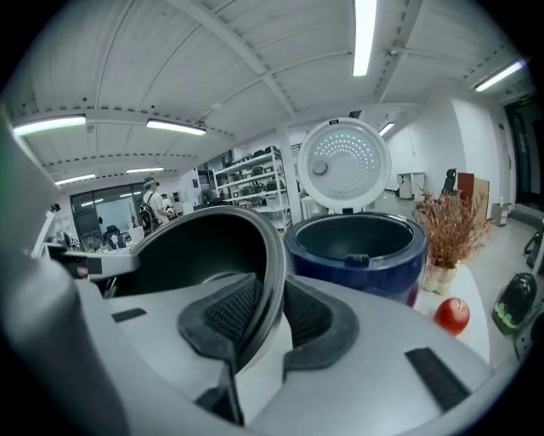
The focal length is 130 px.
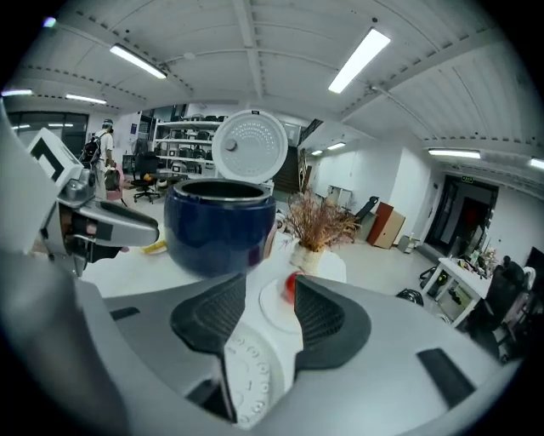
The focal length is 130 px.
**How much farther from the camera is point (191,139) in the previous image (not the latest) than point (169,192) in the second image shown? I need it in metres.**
2.64

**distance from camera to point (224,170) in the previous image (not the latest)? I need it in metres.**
3.37

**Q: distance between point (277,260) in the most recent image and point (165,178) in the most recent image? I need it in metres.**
2.80

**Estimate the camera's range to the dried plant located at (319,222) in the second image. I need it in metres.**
0.31

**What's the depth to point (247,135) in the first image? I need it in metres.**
3.22

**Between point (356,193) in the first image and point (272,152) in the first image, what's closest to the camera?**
point (356,193) in the first image

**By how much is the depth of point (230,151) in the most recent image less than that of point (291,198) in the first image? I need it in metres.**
2.73

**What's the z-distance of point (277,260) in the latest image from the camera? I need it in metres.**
0.42

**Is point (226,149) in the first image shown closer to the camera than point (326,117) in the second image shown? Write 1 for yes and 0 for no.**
0

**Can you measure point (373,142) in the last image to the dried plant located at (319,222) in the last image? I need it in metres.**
4.20

